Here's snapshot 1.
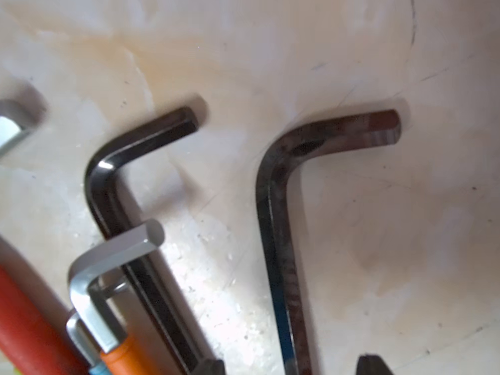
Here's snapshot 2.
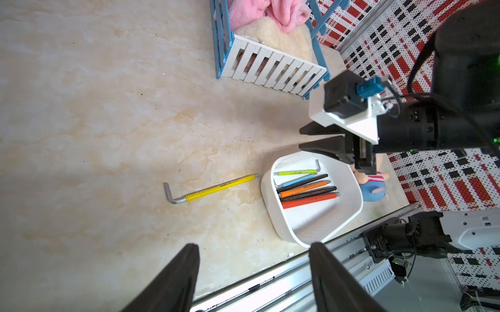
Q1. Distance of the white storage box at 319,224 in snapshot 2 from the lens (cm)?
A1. 39.9 cm

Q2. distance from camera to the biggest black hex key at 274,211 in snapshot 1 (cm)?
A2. 11.1 cm

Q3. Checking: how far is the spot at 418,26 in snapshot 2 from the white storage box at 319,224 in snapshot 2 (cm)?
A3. 83.1 cm

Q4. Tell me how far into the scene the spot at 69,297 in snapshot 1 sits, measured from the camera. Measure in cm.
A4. 12.6 cm

